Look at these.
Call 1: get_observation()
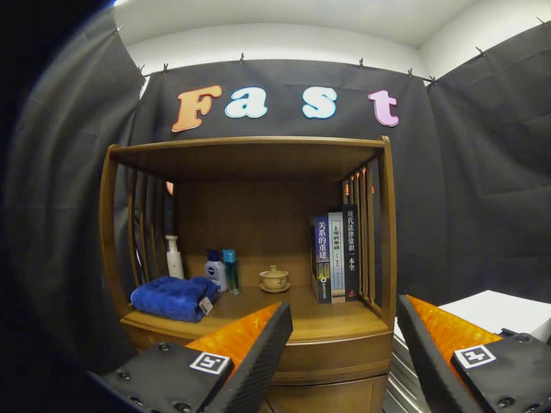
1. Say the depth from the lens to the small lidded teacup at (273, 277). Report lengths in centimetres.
I'd estimate 65.7 centimeters.
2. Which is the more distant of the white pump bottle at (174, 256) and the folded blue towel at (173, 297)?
The white pump bottle, it's more distant.
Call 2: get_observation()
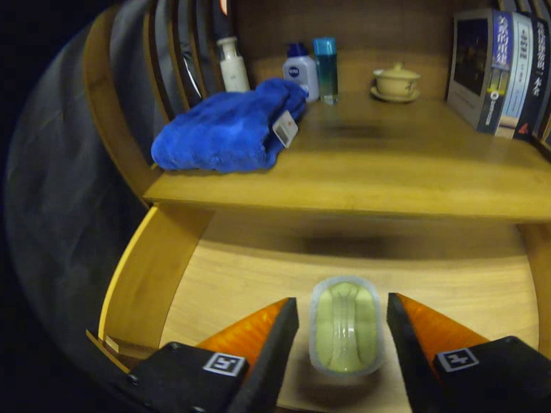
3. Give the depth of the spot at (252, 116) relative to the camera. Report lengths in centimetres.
It's roughly 23.9 centimeters from the lens.
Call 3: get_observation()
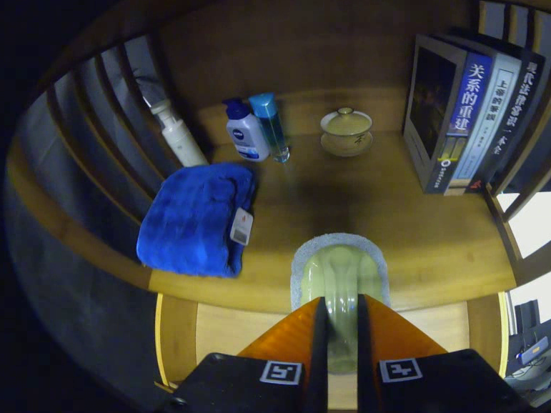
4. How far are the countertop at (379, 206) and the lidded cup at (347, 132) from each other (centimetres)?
Approximately 15.1 centimeters.
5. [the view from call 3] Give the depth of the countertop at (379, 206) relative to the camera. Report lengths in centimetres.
Roughly 32.0 centimeters from the viewpoint.
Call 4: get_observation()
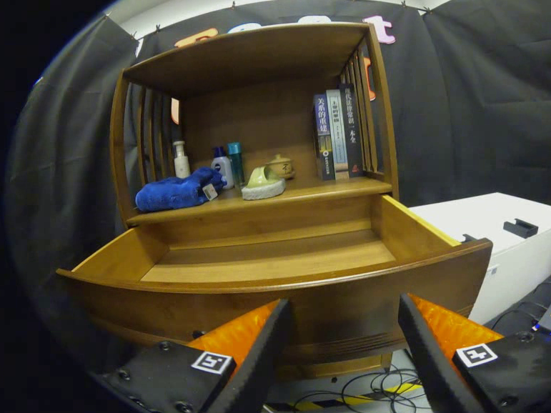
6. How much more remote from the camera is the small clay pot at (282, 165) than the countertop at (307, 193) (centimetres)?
About 25.8 centimeters.
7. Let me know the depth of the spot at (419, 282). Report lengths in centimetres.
About 12.8 centimeters from the camera.
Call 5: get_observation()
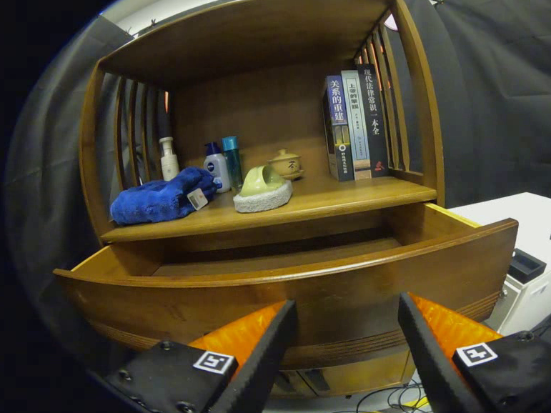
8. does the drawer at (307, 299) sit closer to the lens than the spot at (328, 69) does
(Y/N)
Y.
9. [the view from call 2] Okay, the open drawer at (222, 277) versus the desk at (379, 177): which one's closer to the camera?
The desk, it seems.
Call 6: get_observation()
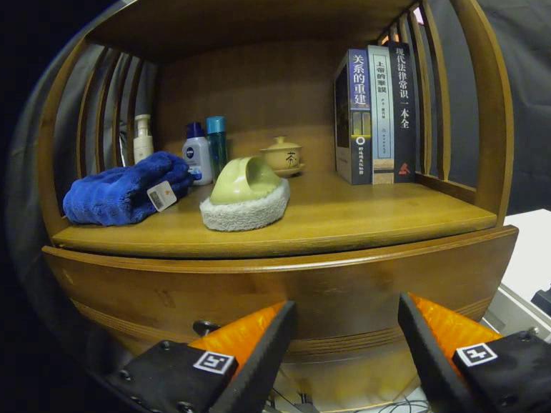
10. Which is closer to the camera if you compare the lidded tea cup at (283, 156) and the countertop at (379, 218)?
It's the countertop.
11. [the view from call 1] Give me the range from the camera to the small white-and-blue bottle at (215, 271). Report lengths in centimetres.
The camera is 66.9 centimeters from the small white-and-blue bottle at (215, 271).
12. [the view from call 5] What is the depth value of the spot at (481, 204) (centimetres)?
The camera is 49.1 centimeters from the spot at (481, 204).
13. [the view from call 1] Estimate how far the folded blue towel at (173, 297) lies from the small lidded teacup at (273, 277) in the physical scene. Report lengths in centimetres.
Just about 30.8 centimeters.
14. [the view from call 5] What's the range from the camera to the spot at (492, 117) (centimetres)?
About 70.2 centimeters.
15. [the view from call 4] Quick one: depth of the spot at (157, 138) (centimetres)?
Somewhere near 59.1 centimeters.
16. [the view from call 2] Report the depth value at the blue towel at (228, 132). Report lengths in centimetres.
Depth: 23.7 centimeters.
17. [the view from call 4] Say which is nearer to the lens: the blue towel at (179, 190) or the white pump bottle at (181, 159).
That's the blue towel.
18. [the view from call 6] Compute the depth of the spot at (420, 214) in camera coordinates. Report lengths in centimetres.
About 18.9 centimeters from the camera.
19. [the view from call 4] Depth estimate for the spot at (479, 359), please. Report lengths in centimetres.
3.9 centimeters or so.
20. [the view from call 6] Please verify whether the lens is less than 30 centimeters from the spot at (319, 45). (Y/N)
N.
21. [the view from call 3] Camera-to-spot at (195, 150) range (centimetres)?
I'd say 43.7 centimeters.
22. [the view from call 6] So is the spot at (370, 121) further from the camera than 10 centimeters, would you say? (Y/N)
Y.
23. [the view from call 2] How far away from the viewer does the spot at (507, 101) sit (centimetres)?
About 17.0 centimeters from the camera.
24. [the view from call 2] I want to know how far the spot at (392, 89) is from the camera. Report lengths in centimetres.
About 32.6 centimeters.
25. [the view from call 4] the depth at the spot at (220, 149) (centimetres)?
Somewhere near 70.5 centimeters.
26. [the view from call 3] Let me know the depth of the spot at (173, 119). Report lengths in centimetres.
Maybe 37.0 centimeters.
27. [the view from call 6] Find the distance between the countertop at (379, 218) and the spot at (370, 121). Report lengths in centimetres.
19.7 centimeters or so.
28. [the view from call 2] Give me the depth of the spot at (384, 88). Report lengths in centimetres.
The camera is 33.6 centimeters from the spot at (384, 88).
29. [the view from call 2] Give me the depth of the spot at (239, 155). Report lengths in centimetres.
Somewhere near 23.4 centimeters.
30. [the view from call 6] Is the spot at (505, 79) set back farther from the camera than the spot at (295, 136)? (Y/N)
N.
